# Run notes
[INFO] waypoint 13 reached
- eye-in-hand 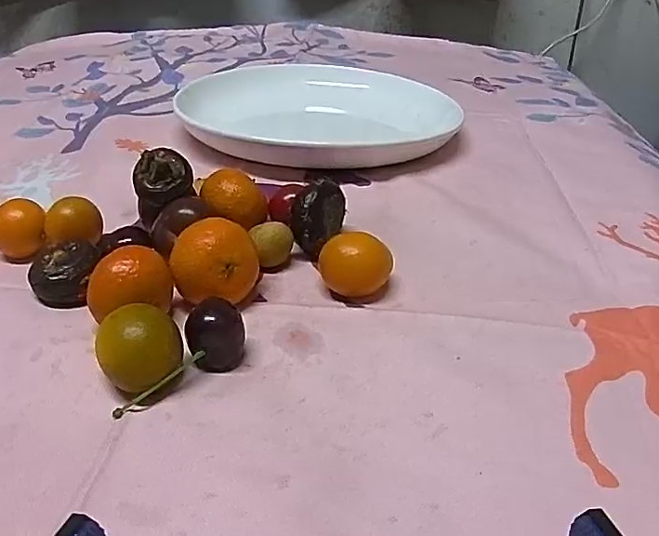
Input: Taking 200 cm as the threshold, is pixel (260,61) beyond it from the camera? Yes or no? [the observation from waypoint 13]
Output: No
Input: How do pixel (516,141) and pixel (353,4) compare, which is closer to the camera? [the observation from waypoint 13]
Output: Pixel (516,141)
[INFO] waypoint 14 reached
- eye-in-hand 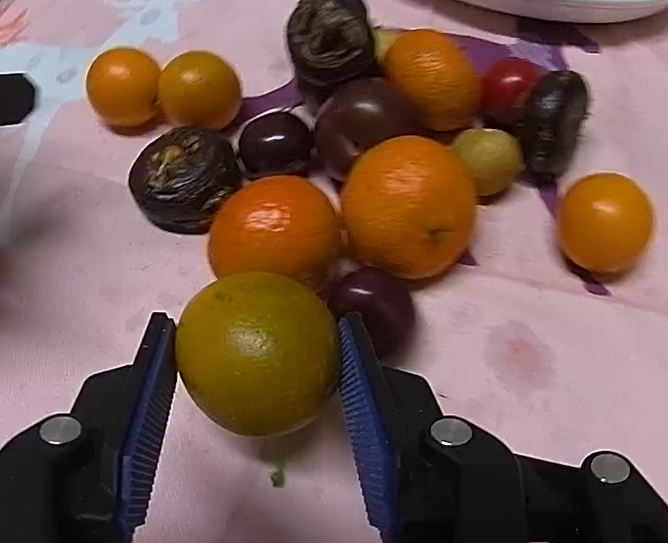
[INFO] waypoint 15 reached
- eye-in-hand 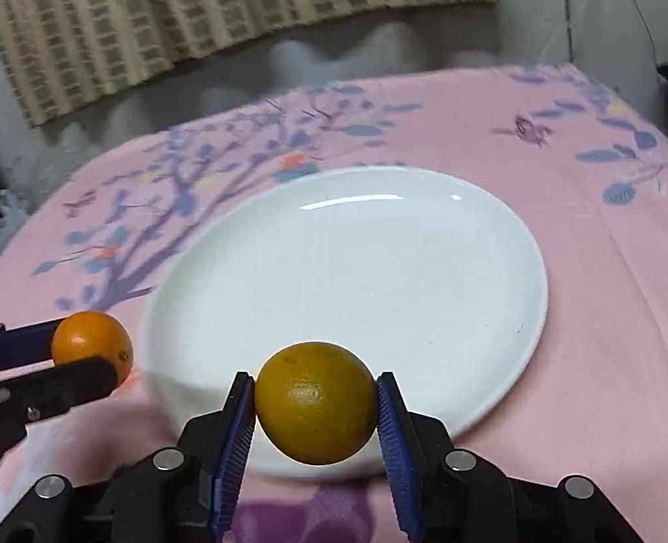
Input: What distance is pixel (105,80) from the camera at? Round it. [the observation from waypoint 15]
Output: 85 cm
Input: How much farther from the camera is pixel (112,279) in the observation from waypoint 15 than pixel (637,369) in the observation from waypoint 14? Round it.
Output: 20 cm
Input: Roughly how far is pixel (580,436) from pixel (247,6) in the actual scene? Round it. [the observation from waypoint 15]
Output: 100 cm
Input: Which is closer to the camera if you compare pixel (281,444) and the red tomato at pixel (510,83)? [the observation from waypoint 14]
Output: Pixel (281,444)
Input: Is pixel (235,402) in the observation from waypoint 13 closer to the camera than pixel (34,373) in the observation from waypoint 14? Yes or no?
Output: No
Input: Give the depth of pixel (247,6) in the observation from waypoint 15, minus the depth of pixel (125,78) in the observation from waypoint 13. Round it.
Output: 14 cm
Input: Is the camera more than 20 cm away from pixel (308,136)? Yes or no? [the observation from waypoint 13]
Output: Yes
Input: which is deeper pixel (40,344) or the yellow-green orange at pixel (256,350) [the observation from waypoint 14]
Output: Pixel (40,344)
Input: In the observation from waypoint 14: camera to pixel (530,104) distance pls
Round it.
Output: 19 cm
